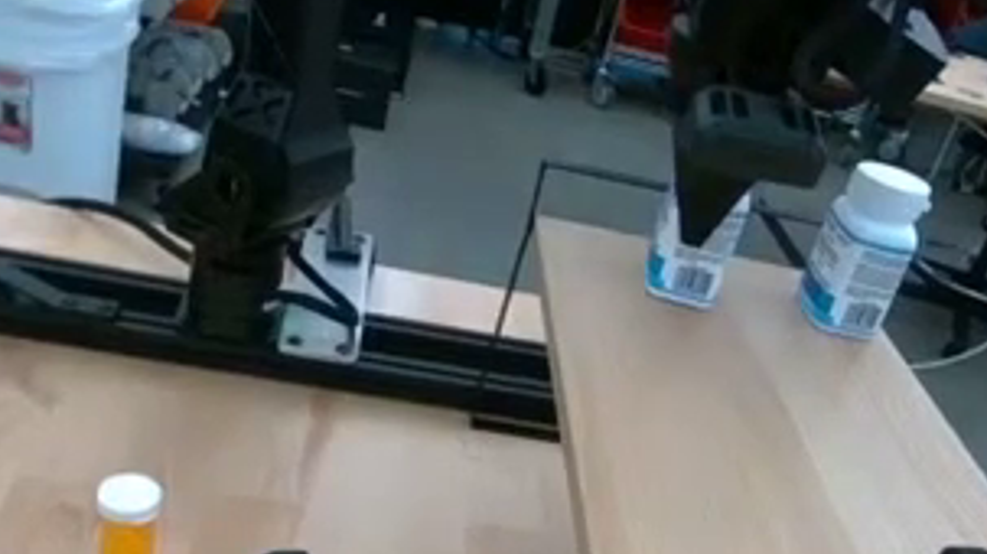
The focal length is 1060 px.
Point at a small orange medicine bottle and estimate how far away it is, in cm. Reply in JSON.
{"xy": [128, 496], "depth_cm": 45.2}
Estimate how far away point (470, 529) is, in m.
0.588
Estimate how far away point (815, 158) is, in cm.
42.4
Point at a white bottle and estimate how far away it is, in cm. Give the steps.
Location: (864, 246)
Opposite edges: (828, 332), (899, 171)
Size in pixels = sqrt((899 - 828)^2 + (332 - 171)^2) = 176 px
Real size: about 8.8 cm
Depth = focal length * real size / size in pixels = 1060 * 8.8 / 176 = 53.0 cm
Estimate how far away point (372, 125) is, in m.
3.573
